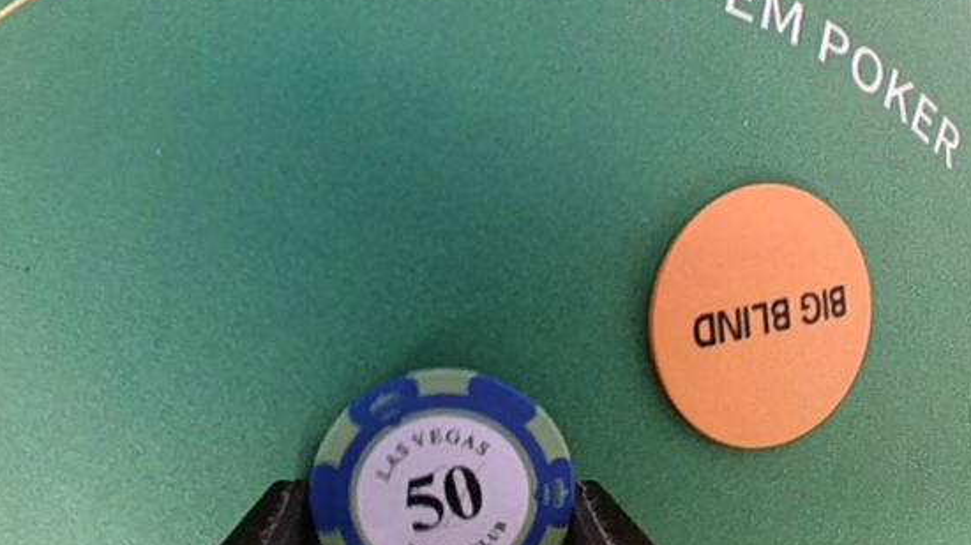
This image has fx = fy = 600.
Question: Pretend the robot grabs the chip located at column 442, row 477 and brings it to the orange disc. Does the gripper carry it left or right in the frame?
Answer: Right

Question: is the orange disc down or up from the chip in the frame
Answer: Up

